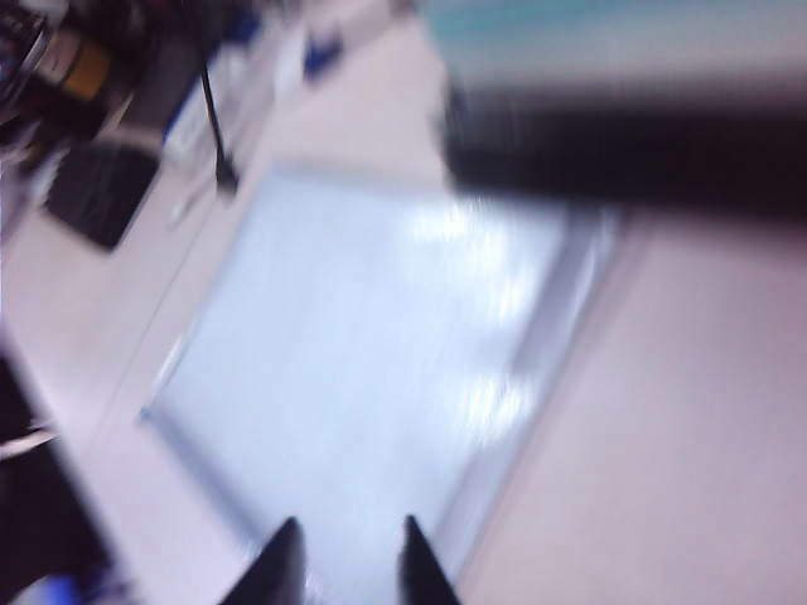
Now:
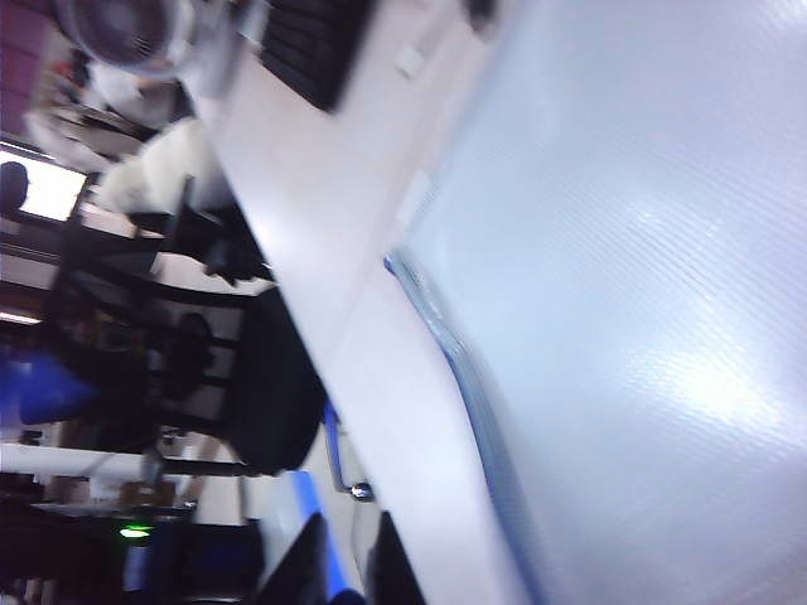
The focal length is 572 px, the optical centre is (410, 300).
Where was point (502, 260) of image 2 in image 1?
[227, 348]
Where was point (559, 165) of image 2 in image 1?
[265, 280]
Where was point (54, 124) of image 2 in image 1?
out of view
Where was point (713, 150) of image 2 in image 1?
[338, 264]
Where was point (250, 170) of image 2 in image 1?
[20, 312]
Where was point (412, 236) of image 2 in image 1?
[166, 343]
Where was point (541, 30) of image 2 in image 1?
[260, 197]
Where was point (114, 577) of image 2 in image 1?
out of view
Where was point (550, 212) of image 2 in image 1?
[258, 310]
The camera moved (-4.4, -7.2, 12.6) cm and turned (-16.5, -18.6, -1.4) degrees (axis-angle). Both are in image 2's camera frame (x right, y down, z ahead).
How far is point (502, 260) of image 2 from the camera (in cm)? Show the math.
Same point in image 1: (227, 348)
Lens distortion: small
Without the rotation = (227, 348) rotated by (16.5, 18.6, 1.4) degrees = (419, 180)
Parallax in x = 419 - 502 = -83 px
Pixels from centre = 419 - 410 = 9 px
Depth = (focal length · move right - pixels from centre · move ahead) / parallax = (572 · (-4.4) - 9 · 12.6) / (-83) = (-2516.8 - 113.4) / (-83) = -2630.2 / (-83) = 31.7 cm
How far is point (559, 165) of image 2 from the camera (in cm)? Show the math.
Same point in image 1: (265, 280)
Lens distortion: small
Without the rotation = (265, 280) rotated by (16.5, 18.6, 1.4) degrees = (455, 109)
Parallax in x = 455 - 559 = -104 px
Pixels from centre = 455 - 410 = 45 px
Depth = (focal length · move right - pixels from centre · move ahead) / parallax = (572 · (-4.4) - 45 · 12.6) / (-104) = (-2516.8 - 567) / (-104) = -3083.8 / (-104) = 29.7 cm
